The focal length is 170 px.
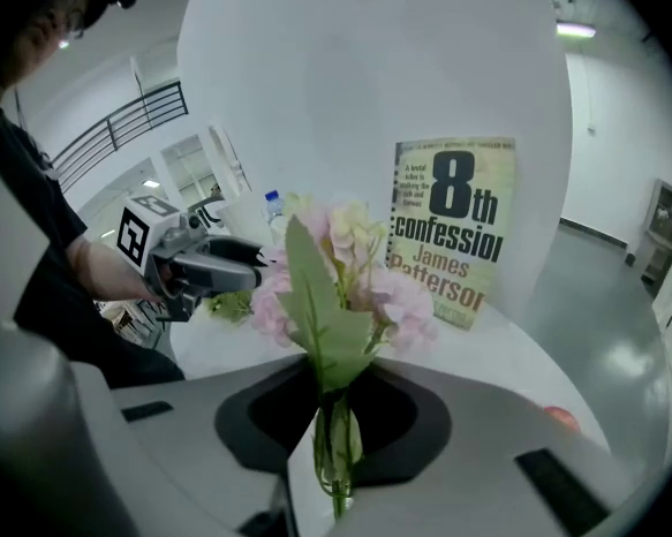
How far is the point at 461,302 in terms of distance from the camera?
21.4cm

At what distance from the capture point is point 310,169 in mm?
486

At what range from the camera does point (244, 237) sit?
26.9cm

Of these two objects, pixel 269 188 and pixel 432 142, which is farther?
pixel 269 188

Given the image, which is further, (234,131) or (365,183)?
(234,131)

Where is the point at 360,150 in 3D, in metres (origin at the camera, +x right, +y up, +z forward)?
(0.051, 0.248, 0.321)

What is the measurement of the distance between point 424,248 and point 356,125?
277 mm

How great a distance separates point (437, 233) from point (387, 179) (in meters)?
0.16

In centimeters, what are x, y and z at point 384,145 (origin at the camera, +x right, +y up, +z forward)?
(9.0, 22.8, 27.6)

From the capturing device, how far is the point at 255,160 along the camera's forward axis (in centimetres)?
78.3

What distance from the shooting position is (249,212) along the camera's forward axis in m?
0.25

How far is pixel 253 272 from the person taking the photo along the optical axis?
0.540ft

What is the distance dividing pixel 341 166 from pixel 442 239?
0.30 metres

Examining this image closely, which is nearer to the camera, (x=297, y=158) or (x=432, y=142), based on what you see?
(x=432, y=142)

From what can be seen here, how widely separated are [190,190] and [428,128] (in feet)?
18.02

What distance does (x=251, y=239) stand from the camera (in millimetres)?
275

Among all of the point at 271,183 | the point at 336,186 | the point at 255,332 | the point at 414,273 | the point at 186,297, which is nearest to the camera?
the point at 186,297

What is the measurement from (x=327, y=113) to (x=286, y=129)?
0.720 feet

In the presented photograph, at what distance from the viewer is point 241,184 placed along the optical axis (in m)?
1.10

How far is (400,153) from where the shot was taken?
0.23 m

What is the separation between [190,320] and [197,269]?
0.43 meters

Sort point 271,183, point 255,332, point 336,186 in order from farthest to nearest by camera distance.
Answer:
point 271,183 > point 336,186 > point 255,332

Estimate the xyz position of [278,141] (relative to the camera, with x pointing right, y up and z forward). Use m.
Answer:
(-0.207, 0.461, 0.525)
